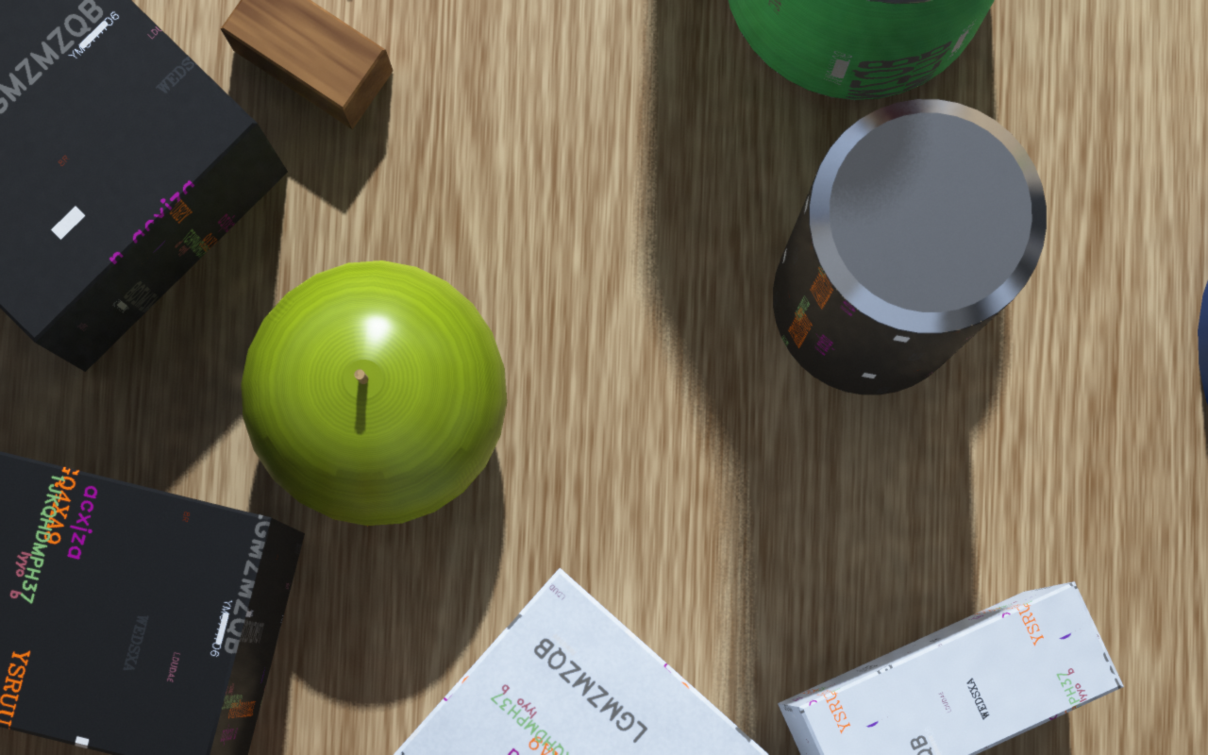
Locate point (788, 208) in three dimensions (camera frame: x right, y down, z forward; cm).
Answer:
(5.1, -4.7, 69.9)

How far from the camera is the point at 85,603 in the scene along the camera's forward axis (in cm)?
61.5

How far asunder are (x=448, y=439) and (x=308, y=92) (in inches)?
4.44

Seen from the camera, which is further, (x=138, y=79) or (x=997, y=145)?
(x=138, y=79)

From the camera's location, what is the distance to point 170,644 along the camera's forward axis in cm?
61.4

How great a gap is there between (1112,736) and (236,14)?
0.304 meters

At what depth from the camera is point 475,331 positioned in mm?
647

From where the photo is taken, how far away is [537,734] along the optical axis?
1.589 feet

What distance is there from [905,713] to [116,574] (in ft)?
0.634

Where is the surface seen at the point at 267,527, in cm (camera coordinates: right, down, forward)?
(-8.2, 3.6, 61.8)

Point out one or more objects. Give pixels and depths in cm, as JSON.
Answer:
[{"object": "box", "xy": [963, 683], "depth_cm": 60.8}]

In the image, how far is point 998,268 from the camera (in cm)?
56.1

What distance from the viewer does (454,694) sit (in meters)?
0.485

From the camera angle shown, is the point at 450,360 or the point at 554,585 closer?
the point at 554,585

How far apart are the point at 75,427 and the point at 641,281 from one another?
159 mm

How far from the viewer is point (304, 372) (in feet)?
2.074

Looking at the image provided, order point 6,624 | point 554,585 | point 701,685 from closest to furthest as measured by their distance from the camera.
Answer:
point 554,585 → point 6,624 → point 701,685

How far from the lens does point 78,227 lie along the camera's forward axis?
0.634 m
